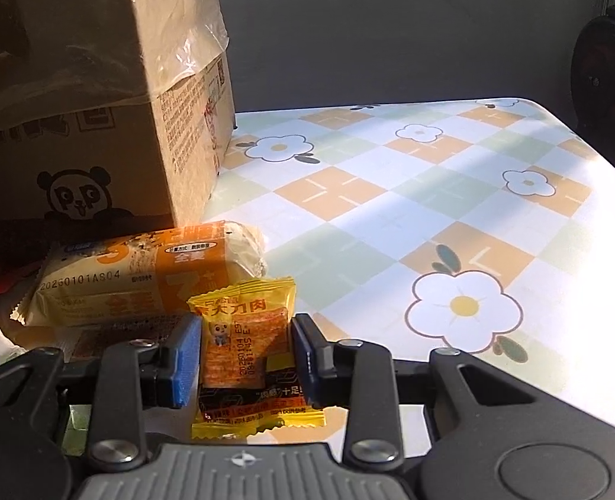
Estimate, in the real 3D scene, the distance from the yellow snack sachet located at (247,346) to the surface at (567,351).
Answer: 0.143 metres
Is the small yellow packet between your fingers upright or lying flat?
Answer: Upright
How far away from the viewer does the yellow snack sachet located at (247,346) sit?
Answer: 0.133 metres
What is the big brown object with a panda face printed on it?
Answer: A cardboard box
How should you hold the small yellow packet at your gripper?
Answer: Grip it gently by its sides so the wrapper doesn't burst and the food inside isn't crushed.
